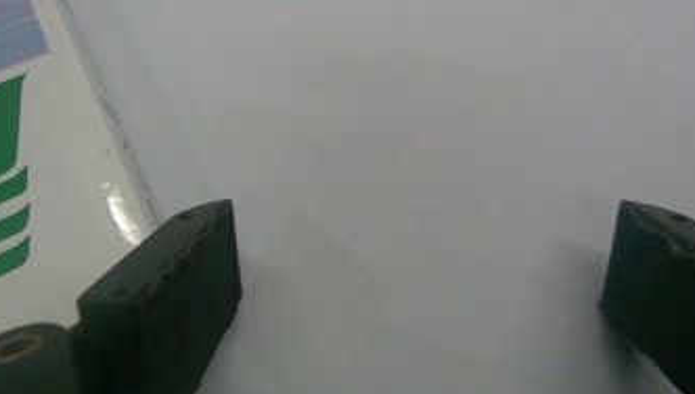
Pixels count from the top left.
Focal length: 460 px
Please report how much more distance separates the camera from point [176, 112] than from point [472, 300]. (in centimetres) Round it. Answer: 3
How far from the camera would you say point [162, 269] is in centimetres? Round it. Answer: 7
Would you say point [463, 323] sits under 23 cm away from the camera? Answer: yep
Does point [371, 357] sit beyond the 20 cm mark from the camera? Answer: nope
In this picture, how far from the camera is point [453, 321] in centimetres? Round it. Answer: 10
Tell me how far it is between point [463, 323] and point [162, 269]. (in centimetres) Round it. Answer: 6
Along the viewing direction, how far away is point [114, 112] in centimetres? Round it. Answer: 13
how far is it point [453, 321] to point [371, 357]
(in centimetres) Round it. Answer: 2
